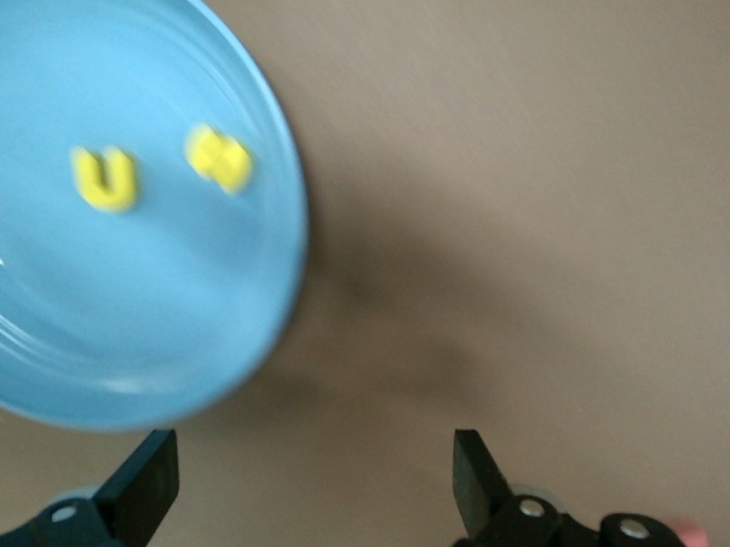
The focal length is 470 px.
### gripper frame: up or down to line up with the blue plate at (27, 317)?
Up.

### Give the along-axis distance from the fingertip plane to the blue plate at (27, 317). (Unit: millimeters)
55 mm.

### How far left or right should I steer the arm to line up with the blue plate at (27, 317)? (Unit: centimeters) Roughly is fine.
14 cm left.

